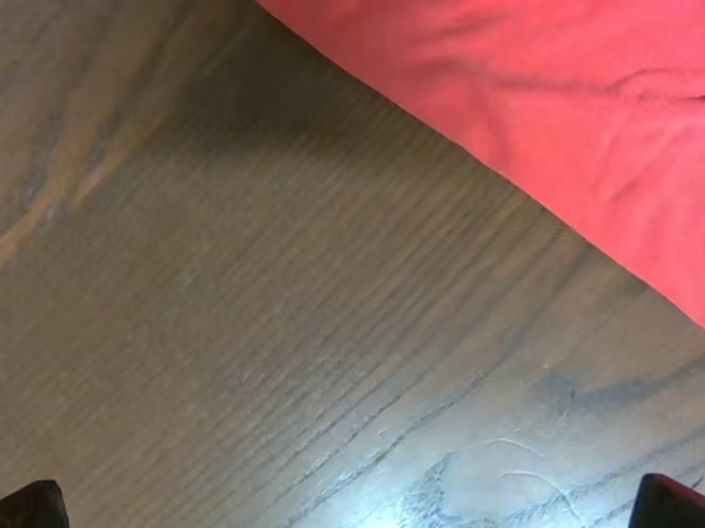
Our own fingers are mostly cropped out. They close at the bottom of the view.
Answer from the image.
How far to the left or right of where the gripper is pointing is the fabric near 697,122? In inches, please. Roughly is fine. 5 inches to the right
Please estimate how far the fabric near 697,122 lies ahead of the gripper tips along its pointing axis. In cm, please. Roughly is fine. 15 centimeters
